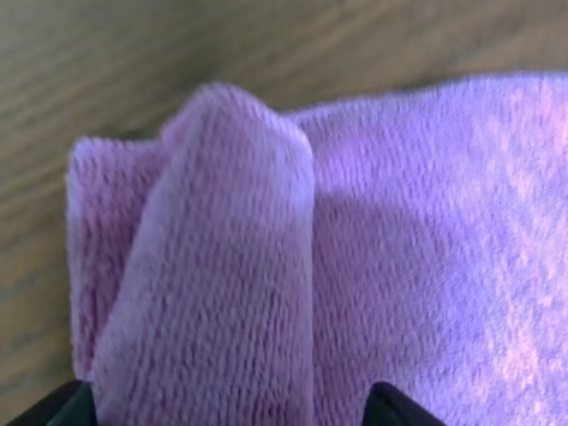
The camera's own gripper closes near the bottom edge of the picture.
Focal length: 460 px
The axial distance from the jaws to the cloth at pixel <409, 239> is 0.044 meters.
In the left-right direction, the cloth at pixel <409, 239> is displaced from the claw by 0.052 meters to the right.
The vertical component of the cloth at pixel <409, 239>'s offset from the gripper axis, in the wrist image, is 0.017 meters up.
